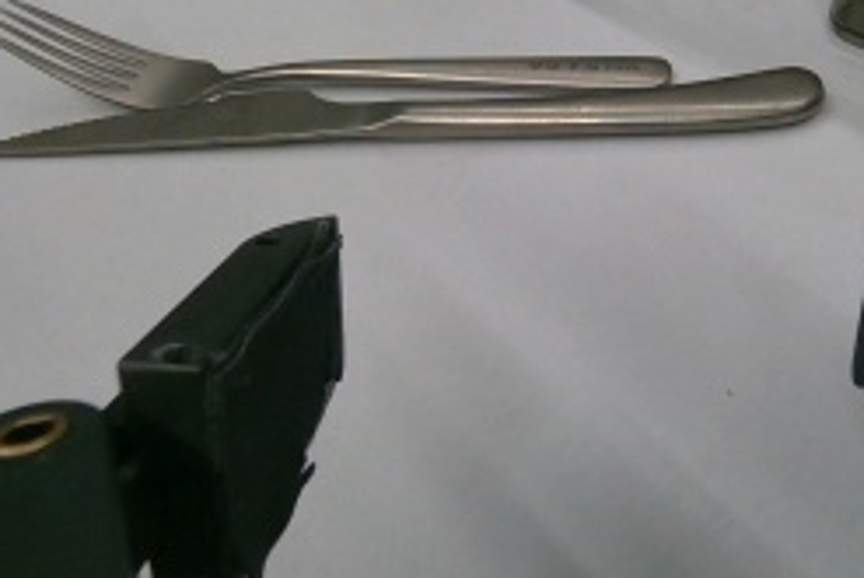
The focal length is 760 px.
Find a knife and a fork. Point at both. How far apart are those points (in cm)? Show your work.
Knife: pixel (757, 99), depth ≈ 18.7 cm
Fork: pixel (145, 78), depth ≈ 22.7 cm
Offset across the image ≈ 17.1 cm
Depth offset = 22.7 - 18.7 = 4.0 cm
Distance = √(offset across the image² + depth offset²) = √(17.1² + 4.0²) = 17.6 cm
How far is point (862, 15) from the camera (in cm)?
19.9
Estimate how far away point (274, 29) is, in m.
0.24
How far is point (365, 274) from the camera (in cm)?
16.9
